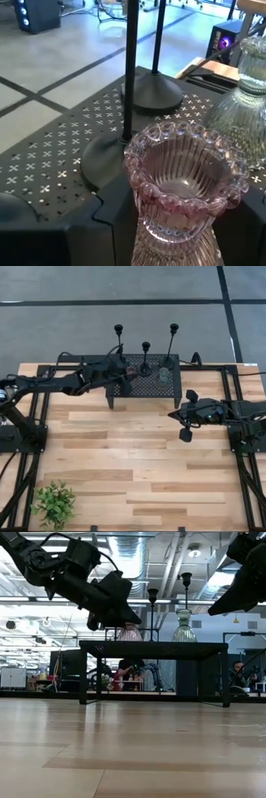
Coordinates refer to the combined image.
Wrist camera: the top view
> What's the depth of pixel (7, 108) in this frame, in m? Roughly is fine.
around 1.88 m
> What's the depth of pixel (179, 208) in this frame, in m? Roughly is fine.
around 0.07 m
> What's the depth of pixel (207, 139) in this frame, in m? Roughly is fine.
around 0.08 m
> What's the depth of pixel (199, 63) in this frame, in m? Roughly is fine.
around 0.68 m
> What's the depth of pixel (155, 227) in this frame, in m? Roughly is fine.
around 0.08 m
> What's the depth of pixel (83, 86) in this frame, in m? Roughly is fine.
around 2.18 m
